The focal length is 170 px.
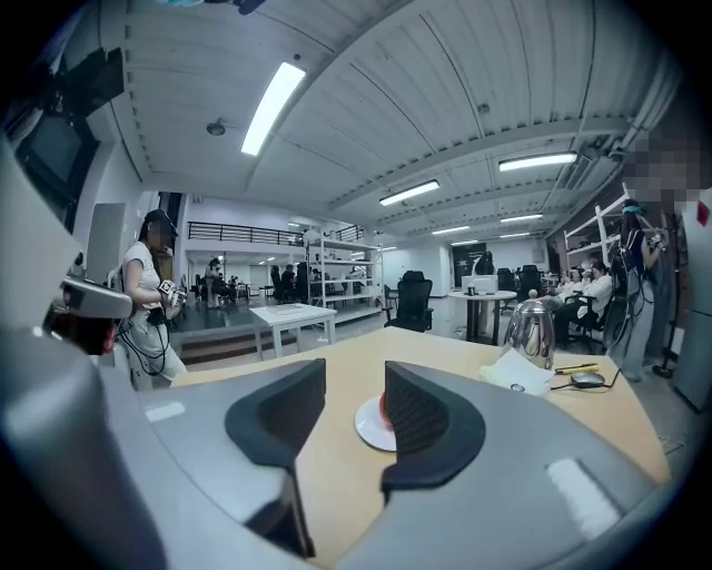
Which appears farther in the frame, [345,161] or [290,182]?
[290,182]

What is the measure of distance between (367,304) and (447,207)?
338.0cm

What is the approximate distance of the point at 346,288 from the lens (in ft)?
14.79

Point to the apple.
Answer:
[383,406]

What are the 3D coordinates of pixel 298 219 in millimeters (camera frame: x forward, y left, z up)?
(6338, 2320, 2360)

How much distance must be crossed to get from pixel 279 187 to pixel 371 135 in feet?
6.47

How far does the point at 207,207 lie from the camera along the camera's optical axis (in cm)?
519.0

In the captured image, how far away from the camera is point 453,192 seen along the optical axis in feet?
10.44

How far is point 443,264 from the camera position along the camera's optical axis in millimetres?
4840

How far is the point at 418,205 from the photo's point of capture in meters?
3.95

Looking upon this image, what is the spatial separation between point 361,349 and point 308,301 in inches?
119.19

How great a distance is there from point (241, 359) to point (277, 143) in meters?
2.74

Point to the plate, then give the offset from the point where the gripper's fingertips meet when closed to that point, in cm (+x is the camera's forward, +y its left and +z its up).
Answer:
(367, 429), offset (14.3, -2.8, -22.7)

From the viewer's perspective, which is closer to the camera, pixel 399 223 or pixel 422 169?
pixel 422 169

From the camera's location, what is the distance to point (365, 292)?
4.15m

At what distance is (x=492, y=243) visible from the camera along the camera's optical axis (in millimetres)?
4193

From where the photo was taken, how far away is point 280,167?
2260 millimetres

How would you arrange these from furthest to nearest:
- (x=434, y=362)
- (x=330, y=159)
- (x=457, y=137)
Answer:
1. (x=330, y=159)
2. (x=457, y=137)
3. (x=434, y=362)

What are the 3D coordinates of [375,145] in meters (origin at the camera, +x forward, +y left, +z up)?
(1.956, -0.262, 1.843)
